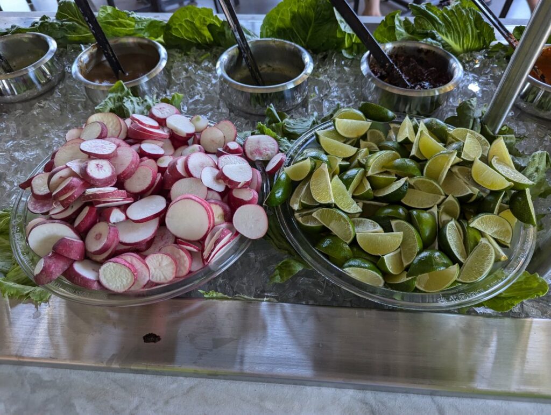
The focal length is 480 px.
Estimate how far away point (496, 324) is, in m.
0.45
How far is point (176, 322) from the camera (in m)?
0.46
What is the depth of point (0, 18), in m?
0.80
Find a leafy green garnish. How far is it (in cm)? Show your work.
Location: (518, 293)
Edge pixels: (487, 307), (544, 280)
Apparent span = sqrt((544 - 487)**2 + (307 - 280)**2) = 63 px
Physical span ~ 5.7 cm
Depth = focal length * physical span / apparent span = 480 * 5.7 / 63 = 43.4 cm
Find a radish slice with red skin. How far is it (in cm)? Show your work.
Location: (49, 235)
Edge pixels: (28, 245), (71, 226)
Apparent span = sqrt((71 - 28)**2 + (245 - 226)**2) = 47 px
Physical span ~ 4.3 cm
Depth = focal length * physical span / apparent span = 480 * 4.3 / 47 = 43.9 cm
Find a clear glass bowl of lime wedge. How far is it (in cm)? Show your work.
Location: (398, 297)
Edge pixels: (277, 217), (504, 288)
Apparent span = sqrt((504 - 277)**2 + (288 - 217)**2) = 238 px
Physical span ~ 21.2 cm
Depth = focal length * physical span / apparent span = 480 * 21.2 / 238 = 42.8 cm
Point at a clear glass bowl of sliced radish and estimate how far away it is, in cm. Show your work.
Location: (139, 209)
Edge pixels: (13, 245), (265, 174)
Apparent span = sqrt((265 - 13)**2 + (245 - 174)**2) = 262 px
Physical span ~ 24.8 cm
Depth = focal length * physical span / apparent span = 480 * 24.8 / 262 = 45.4 cm
